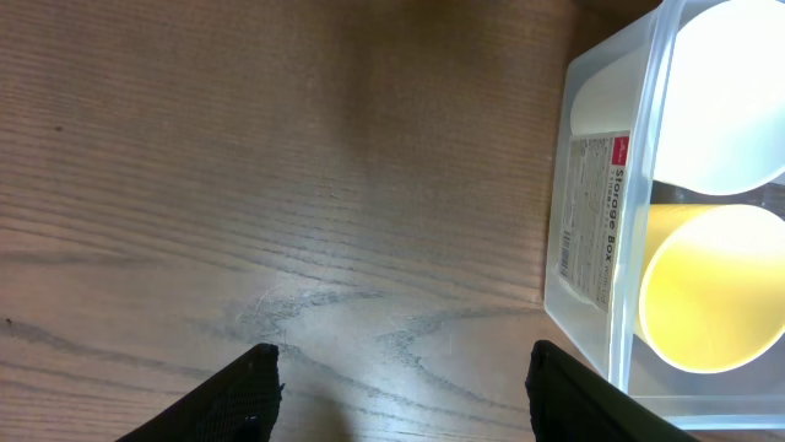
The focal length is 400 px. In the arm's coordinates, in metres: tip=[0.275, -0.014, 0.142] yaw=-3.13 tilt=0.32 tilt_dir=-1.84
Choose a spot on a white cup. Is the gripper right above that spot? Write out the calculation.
White cup: at (720, 149)
Spot straight below the gripper: (371, 238)
Error right in the picture ≈ 0.150 m
Error up in the picture ≈ 0.054 m
Picture right, in the arm's axes = (cos(yaw), sin(yaw)) = (cos(-3.13), sin(-3.13)) = (-1.000, -0.012)
Picture up, in the arm's axes = (-sin(yaw), cos(yaw)) = (0.012, -1.000)
Move = error right × picture right + error up × picture up = 0.150 × (-1.000, -0.012) + 0.054 × (0.012, -1.000) = (-0.149, -0.056) m
New position = tip + move = (0.275, -0.014) + (-0.149, -0.056) = (0.126, -0.070) m
Length of the move = √((-0.149)² + (-0.056)²) = 0.159 m
Lined up (within 0.02 m)? 0.159 ≥ 0.02, so no
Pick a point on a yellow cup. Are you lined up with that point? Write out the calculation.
Yellow cup: at (713, 284)
Spot straight below the gripper: (371, 238)
Error right in the picture ≈ 0.172 m
Error up in the picture ≈ -0.012 m
Picture right, in the arm's axes = (cos(yaw), sin(yaw)) = (cos(-3.13), sin(-3.13)) = (-1.000, -0.012)
Picture up, in the arm's axes = (-sin(yaw), cos(yaw)) = (0.012, -1.000)
Move = error right × picture right + error up × picture up = 0.172 × (-1.000, -0.012) + (-0.012) × (0.012, -1.000) = (-0.172, 0.010) m
New position = tip + move = (0.275, -0.014) + (-0.172, 0.010) = (0.103, -0.004) m
Length of the move = √((-0.172)² + 0.010²) = 0.172 m
Lined up (within 0.02 m)? 0.172 ≥ 0.02, so no
